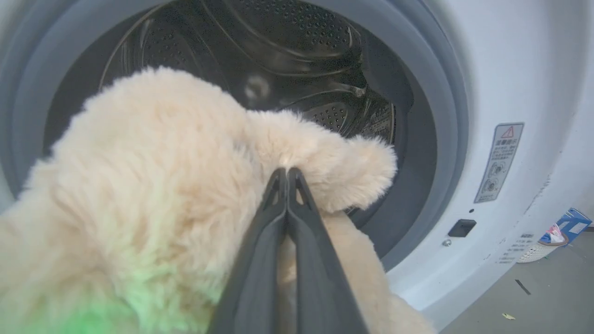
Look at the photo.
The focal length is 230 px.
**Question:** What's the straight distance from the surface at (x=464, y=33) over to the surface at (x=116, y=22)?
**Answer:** 20.1 cm

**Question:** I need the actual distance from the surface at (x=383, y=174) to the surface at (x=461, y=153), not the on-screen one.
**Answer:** 9.5 cm

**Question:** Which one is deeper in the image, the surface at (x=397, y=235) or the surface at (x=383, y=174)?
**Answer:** the surface at (x=397, y=235)

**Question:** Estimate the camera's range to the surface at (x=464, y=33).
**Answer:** 13.5 cm

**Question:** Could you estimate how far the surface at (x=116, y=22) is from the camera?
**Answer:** 11.6 cm

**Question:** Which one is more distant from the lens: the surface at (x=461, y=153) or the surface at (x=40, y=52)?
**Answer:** the surface at (x=461, y=153)

